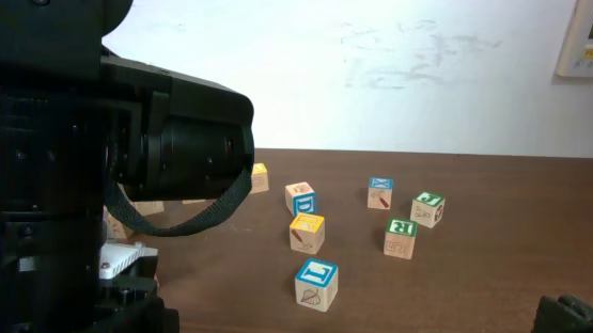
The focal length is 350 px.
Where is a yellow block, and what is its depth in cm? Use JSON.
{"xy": [309, 222], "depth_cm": 38.8}
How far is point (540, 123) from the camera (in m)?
0.62
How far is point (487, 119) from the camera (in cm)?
62.3
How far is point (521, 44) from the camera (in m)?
0.56
